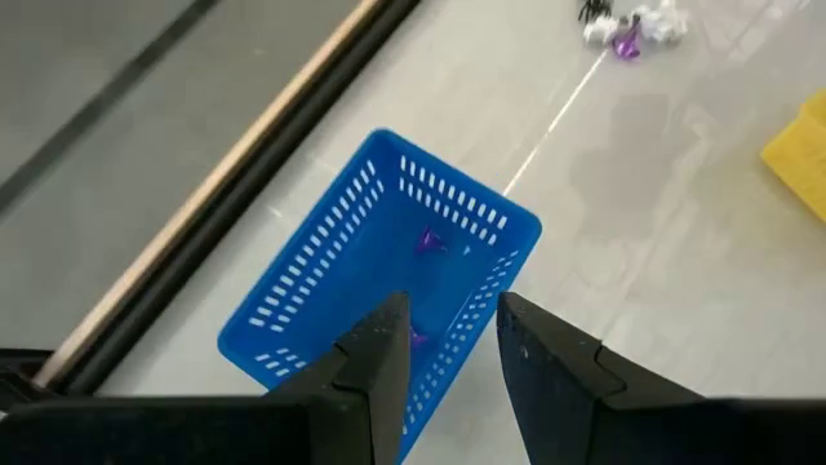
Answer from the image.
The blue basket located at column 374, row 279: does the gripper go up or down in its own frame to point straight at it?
Down.
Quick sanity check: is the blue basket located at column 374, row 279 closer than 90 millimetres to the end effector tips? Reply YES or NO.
NO.
